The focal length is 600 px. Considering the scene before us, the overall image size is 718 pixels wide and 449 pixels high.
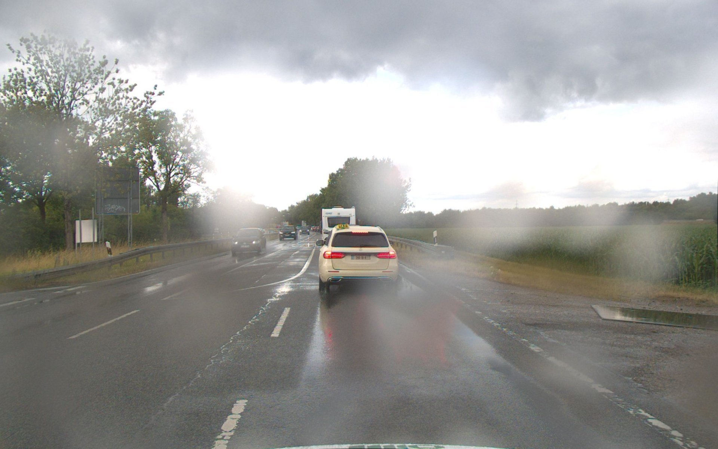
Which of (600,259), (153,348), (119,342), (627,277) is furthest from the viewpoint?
(600,259)

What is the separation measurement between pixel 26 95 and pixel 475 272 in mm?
25489

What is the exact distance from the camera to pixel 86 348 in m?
7.62

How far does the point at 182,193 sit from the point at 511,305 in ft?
142

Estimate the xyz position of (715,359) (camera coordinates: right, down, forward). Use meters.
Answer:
(4.30, 1.62, 7.41)

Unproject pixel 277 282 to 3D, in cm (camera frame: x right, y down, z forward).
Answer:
(-237, 160, 1642)

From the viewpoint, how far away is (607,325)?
978cm

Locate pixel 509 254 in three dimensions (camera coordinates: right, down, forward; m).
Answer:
(8.77, 1.98, 36.59)

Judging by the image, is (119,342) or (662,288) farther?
(662,288)

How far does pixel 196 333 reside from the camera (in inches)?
339

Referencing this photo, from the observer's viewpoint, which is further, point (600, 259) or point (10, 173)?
point (10, 173)

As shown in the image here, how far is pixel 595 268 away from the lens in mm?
25212

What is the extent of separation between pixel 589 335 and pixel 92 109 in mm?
33363

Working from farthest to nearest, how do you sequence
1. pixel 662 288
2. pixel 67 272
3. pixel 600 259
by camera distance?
pixel 600 259 → pixel 67 272 → pixel 662 288

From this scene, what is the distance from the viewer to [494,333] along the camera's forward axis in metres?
8.36

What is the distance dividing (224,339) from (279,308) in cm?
320

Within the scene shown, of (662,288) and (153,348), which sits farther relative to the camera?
(662,288)

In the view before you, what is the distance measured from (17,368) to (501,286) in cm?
1125

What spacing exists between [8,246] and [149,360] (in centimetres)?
4808

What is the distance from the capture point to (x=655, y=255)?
20.4m

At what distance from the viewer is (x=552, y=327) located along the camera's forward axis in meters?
9.46

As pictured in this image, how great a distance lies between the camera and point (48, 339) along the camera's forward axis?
8.47 m

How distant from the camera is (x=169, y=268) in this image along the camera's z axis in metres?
23.7
